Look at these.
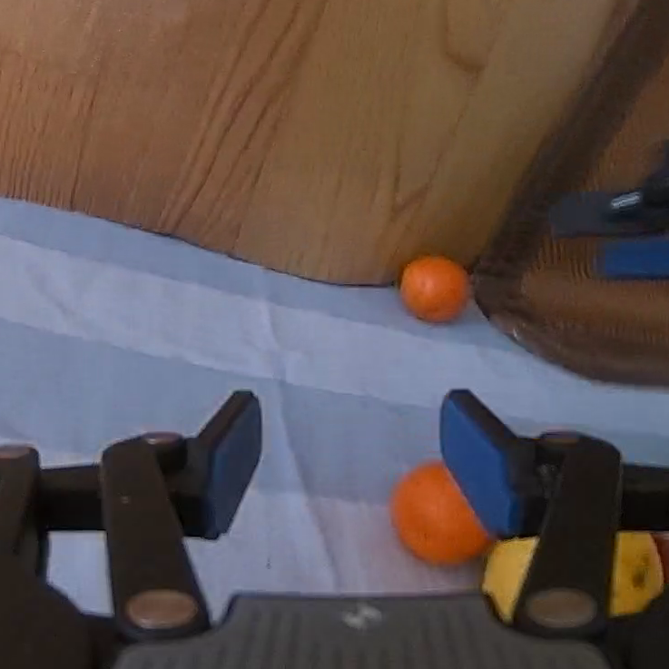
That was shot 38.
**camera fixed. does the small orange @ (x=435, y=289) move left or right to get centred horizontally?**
Left

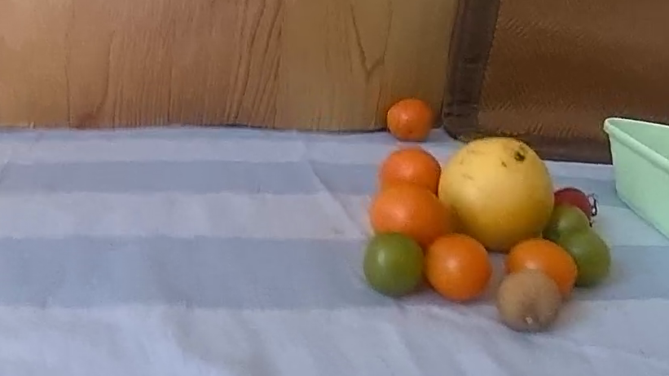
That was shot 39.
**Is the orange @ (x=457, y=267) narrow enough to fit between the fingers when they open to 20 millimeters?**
No

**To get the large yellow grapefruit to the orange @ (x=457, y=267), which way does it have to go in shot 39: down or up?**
Down

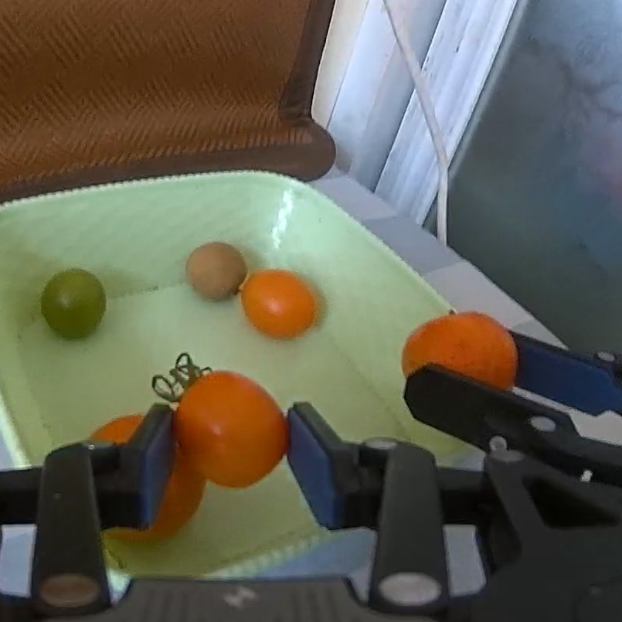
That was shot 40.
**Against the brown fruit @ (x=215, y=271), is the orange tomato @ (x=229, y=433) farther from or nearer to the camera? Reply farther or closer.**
Closer

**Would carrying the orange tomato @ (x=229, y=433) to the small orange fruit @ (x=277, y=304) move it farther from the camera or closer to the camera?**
Farther

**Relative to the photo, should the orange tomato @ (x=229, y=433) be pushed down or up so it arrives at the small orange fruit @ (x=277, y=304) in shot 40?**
Up

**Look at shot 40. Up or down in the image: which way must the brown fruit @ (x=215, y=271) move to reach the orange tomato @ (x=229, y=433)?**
Down

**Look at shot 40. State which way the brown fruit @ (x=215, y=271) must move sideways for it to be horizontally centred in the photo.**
Right

